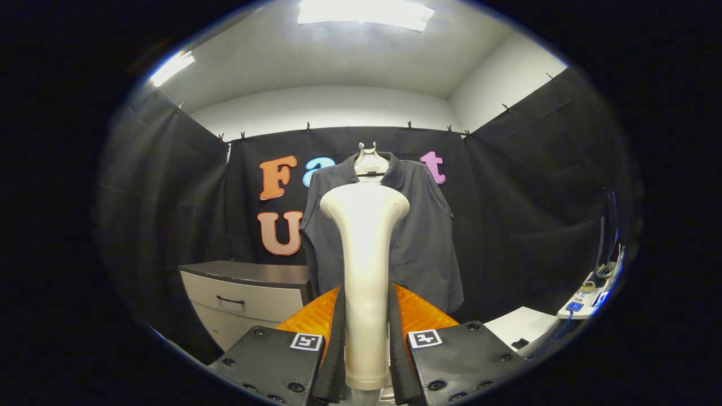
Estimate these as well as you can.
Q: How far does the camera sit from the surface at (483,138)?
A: 50.2 inches
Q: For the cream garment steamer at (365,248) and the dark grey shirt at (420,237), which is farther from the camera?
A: the dark grey shirt
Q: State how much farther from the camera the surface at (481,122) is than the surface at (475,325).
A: 63.5 inches
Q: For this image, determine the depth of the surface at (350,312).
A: 4.1 inches
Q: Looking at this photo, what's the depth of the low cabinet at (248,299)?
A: 16.5 inches
